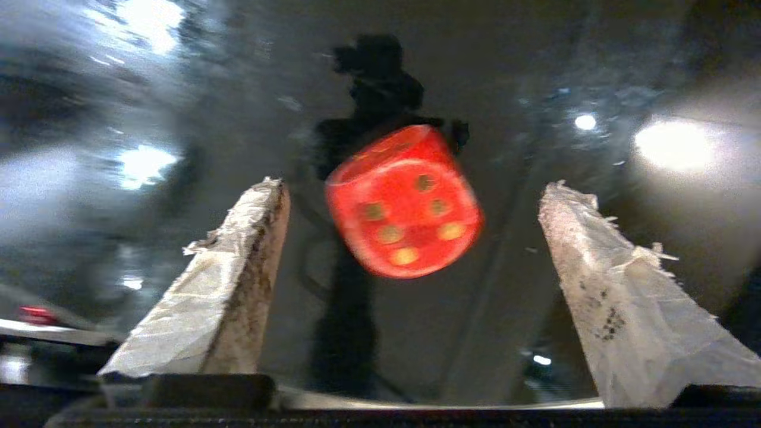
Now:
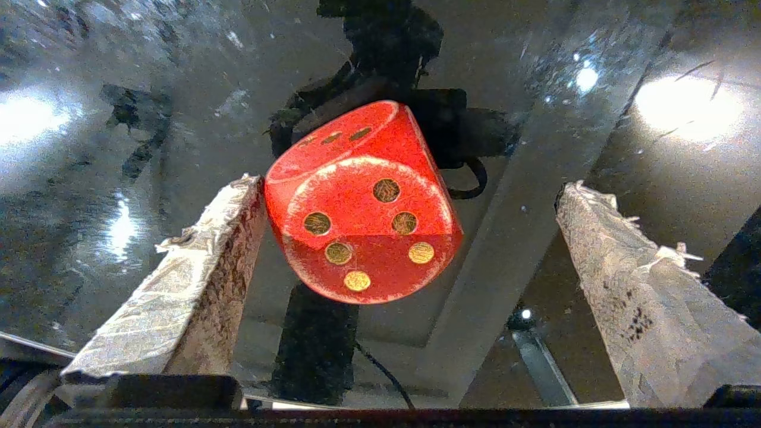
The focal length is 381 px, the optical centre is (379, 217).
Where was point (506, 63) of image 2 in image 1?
[513, 103]
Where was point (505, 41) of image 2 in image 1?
[511, 87]
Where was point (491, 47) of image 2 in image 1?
[501, 92]
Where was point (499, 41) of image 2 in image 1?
[506, 88]
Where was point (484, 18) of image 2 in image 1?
[494, 71]
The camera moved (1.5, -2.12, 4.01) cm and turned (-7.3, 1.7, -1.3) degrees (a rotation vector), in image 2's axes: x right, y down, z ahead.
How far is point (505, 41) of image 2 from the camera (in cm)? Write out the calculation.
Match in image 1: (511, 87)
Lens distortion: small
With the camera's turn undone = (511, 87) rotated by (7.3, -1.7, 1.3) degrees = (509, 35)
Shift in y = 35 - 41 = -6 px, too small to triangulate
Estimated depth ≈ 14.0 cm
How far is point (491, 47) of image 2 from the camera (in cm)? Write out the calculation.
Match in image 1: (501, 92)
Lens distortion: small
With the camera's turn undone = (501, 92) rotated by (7.3, -1.7, 1.3) degrees = (498, 40)
Shift in x = 498 - 491 = 7 px, too small to triangulate
Estimated depth ≈ 14.1 cm
